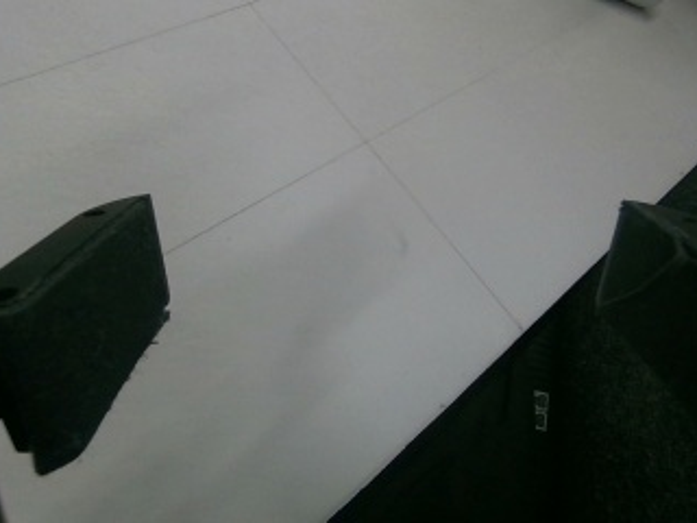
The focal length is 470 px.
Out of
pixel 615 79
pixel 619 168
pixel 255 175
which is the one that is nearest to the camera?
pixel 255 175

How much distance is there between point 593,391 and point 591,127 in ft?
0.457

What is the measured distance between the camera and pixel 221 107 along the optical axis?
7.84 inches

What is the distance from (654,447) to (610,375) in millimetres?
35

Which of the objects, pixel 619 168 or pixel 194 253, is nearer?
pixel 194 253

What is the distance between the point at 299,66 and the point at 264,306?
11.7 cm

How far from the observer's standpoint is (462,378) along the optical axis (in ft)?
0.591

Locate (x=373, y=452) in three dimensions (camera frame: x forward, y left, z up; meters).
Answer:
(0.161, -0.009, -0.065)

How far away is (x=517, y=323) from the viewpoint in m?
0.196

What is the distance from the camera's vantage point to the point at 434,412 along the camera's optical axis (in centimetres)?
17.2

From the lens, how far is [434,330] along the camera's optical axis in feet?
0.607

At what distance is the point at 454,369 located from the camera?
18.1 cm

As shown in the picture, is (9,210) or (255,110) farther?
(255,110)

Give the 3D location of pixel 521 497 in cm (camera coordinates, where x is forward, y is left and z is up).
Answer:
(22.5, -8.3, -11.4)

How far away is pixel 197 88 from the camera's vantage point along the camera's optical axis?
0.200 meters

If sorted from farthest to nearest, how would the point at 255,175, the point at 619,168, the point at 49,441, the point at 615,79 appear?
1. the point at 615,79
2. the point at 619,168
3. the point at 255,175
4. the point at 49,441

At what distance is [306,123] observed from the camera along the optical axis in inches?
8.17

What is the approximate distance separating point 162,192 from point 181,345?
59mm

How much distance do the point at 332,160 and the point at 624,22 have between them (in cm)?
23.6

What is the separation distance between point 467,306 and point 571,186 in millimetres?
94

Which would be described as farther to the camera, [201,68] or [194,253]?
[201,68]

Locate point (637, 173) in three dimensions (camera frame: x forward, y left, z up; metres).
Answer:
(0.251, -0.155, 0.047)

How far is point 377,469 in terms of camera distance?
159mm
